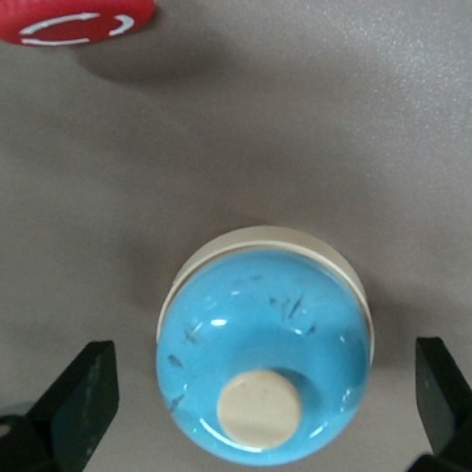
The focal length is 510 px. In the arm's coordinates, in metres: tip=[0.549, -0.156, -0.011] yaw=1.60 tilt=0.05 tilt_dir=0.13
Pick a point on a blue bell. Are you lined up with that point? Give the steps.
Blue bell: pixel (265, 352)
Where the gripper would land: (265, 347)
Gap right in the picture: about 0.003 m
Gap up in the picture: about 0.021 m
Picture right, in the arm's axes = (cos(yaw), sin(yaw)) = (cos(1.60), sin(1.60)) = (-0.029, 1.000)
Picture up, in the arm's axes = (-sin(yaw), cos(yaw)) = (-1.000, -0.029)
Move = gap right * picture right + gap up * picture up = 0.003 * (-0.029, 1.000) + 0.021 * (-1.000, -0.029) = (-0.021, 0.002) m
Goal = tip + move = (0.549, -0.156) + (-0.021, 0.002) = (0.528, -0.154) m
Length of the move = sqrt((-0.021)^2 + 0.002^2) = 0.021 m
Lined up (within 0.02 m)? 0.021 >= 0.02, so no
